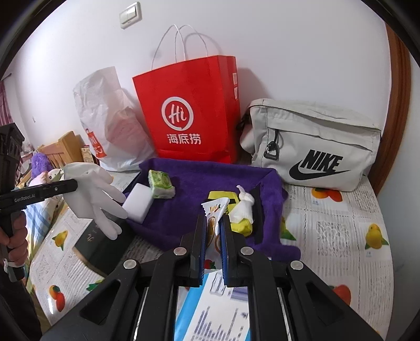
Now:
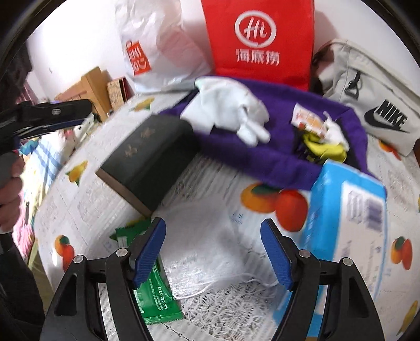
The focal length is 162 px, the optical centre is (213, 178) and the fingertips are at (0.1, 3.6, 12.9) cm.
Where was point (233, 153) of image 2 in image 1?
[152, 239]
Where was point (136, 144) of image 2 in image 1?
[93, 233]
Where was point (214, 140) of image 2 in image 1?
[141, 230]
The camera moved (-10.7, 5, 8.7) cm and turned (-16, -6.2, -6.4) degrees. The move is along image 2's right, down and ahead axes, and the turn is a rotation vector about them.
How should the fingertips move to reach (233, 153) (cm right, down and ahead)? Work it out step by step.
Match in image 1: (152, 239)
Lens distortion: too large to triangulate
Depth by eye ≈ 19.3 cm
Right of the camera = (x − centre x) × depth ÷ focal length = (233 − 213) × 19.3 ÷ 162 = 2.4 cm
Down from the camera = (y − centre y) × depth ÷ focal length = (153 − 178) × 19.3 ÷ 162 = -3.0 cm
From the fingertips = (right, down, depth) − fingertips = (2.4, -3.0, 19.3) − (0.1, 3.6, 12.9) = (2.3, -6.6, 6.4) cm
Between the fingers? no
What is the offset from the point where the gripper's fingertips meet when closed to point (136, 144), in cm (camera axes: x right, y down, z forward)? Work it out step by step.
Match in image 1: (93, 233)
Lens distortion: too large to triangulate
Depth by eye ≈ 17.6 cm
Right of the camera ≈ -9.2 cm
Down from the camera ≈ -4.1 cm
From the fingertips = (right, down, depth) − fingertips = (-9.2, -4.1, 17.6) − (0.1, 3.6, 12.9) = (-9.3, -7.7, 4.7) cm
Between the fingers? no
